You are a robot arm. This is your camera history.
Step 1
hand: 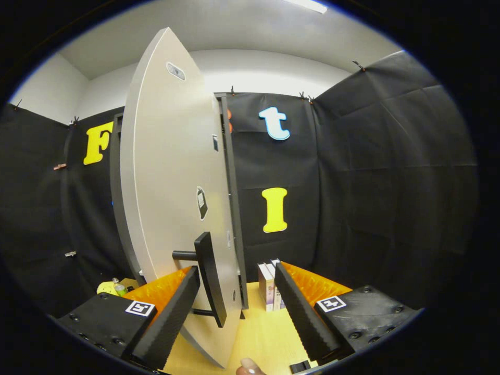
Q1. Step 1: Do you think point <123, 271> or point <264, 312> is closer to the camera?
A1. Point <264, 312>.

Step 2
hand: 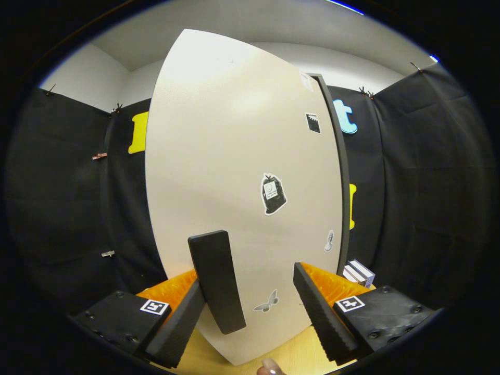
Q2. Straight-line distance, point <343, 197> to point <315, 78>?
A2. 35.2cm.

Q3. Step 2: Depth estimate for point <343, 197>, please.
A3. 32.3cm.

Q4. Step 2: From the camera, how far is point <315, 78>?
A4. 33.0cm.

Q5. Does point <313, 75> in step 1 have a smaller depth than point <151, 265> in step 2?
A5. Nope.

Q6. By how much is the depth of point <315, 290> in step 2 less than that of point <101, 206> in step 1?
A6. 65.0cm.

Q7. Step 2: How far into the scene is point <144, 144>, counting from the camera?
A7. 83.0cm.

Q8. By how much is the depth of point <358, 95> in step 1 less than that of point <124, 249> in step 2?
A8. 14.5cm.

